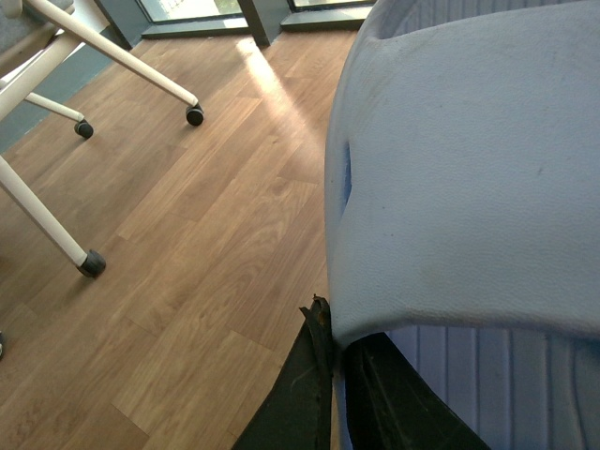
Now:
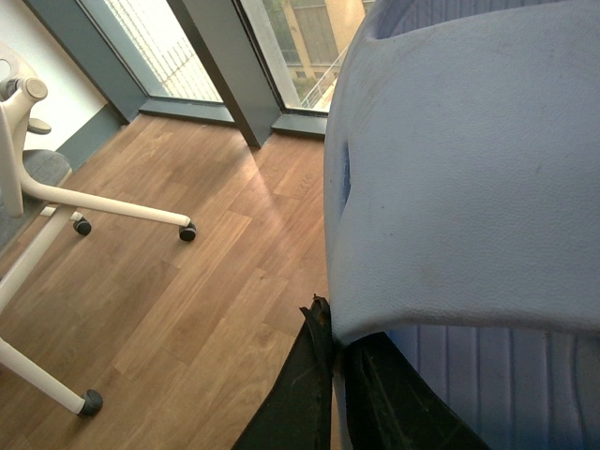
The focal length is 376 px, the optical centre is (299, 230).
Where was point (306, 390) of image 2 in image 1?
on the gripper
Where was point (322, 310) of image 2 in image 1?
on the gripper
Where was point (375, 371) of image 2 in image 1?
on the gripper
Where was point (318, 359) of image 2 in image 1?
on the gripper
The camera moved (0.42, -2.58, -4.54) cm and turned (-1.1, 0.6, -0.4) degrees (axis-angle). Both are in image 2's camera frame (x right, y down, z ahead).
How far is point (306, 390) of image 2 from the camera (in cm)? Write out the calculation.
Same point in image 1: it moves with the camera, so can't triangulate
Depth by eye ≈ 6.6 cm
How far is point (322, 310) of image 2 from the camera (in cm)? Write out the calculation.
Same point in image 1: it moves with the camera, so can't triangulate
Depth by eye ≈ 8.0 cm
